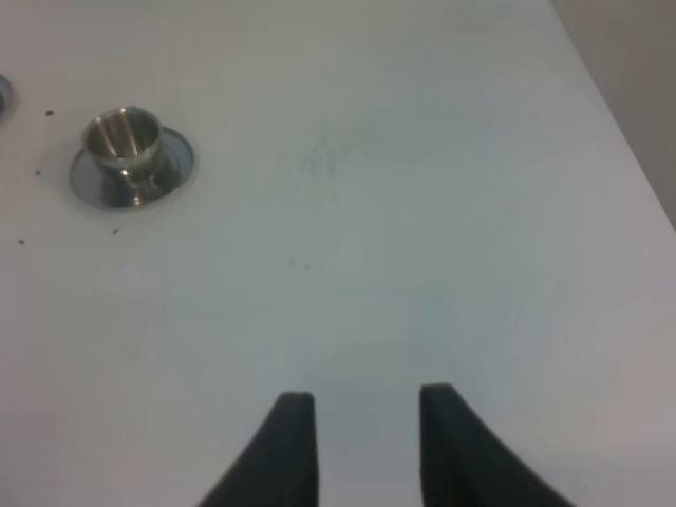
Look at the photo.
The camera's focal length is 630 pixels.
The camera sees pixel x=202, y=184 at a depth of 20.9 inches.
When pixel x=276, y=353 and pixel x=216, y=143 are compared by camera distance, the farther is pixel x=216, y=143.
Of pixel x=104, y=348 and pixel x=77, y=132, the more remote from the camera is pixel x=77, y=132.
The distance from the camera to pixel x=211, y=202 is 20.4 inches.
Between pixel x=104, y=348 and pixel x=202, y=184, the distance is 6.4 inches.
